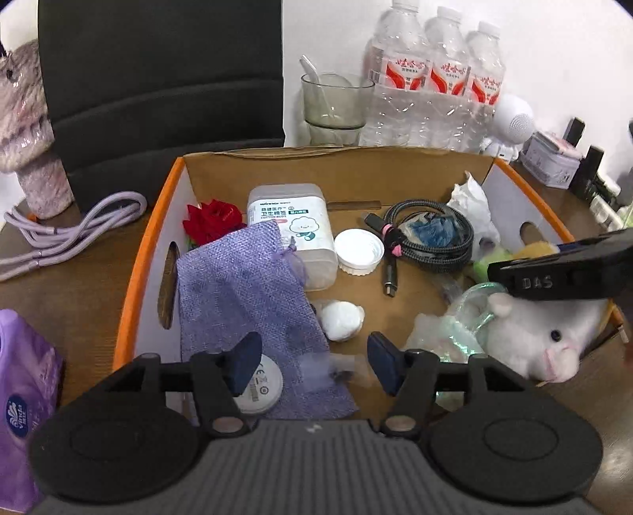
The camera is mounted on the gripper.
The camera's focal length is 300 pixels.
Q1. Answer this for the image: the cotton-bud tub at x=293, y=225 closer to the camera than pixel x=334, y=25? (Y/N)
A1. Y

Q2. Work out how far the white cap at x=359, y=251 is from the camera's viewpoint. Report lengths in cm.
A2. 23.7 cm

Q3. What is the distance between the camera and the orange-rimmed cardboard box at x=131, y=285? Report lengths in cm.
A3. 13.5 cm

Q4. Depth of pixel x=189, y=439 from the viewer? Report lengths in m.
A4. 0.051 m

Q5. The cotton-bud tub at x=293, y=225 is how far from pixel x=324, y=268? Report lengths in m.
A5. 0.038 m

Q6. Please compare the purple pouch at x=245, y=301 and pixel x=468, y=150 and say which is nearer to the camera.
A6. the purple pouch at x=245, y=301

